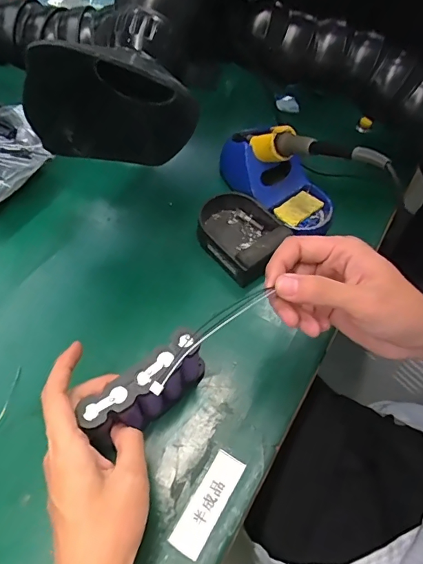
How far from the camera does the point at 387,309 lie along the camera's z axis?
29.8cm

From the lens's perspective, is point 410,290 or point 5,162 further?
point 5,162

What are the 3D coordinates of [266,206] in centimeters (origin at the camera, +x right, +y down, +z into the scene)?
(6.6, -9.0, 52.5)

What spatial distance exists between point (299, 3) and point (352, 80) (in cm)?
17.5

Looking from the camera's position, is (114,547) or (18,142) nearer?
(114,547)

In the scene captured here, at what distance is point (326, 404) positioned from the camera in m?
0.537

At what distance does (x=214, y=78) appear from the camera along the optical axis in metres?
0.658

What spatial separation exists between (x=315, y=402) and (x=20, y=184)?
1.383 ft

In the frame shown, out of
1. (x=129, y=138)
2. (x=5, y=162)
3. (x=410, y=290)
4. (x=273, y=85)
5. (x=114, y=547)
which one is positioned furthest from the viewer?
(x=273, y=85)

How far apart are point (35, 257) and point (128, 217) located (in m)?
0.121

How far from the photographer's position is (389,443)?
0.505 meters

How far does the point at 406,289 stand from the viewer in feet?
1.034

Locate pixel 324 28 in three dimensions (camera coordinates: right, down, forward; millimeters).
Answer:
(122, -272, 470)

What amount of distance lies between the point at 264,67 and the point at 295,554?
49.8 cm

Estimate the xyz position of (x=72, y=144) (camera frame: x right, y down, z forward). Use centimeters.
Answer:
(-13.9, -13.7, 43.8)

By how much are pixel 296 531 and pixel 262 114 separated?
57.7cm

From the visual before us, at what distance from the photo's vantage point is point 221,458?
1.242 feet

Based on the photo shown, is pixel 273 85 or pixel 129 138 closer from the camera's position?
pixel 129 138

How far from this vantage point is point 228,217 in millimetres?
522

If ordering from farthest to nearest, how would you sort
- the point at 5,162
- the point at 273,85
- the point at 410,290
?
the point at 273,85, the point at 5,162, the point at 410,290

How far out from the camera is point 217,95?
0.703m

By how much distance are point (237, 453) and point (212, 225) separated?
0.247 meters

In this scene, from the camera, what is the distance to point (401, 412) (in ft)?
2.049
